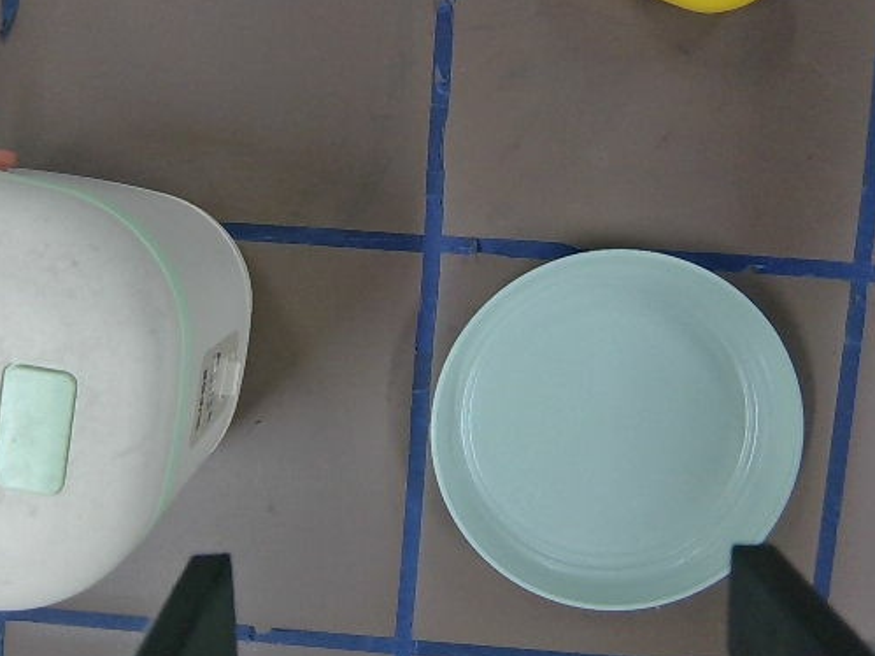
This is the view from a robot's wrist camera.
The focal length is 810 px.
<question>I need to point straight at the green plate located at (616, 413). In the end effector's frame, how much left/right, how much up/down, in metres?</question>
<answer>0.100 metres right and 0.049 metres down</answer>
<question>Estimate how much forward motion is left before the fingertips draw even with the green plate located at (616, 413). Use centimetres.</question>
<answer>29.3 centimetres</answer>
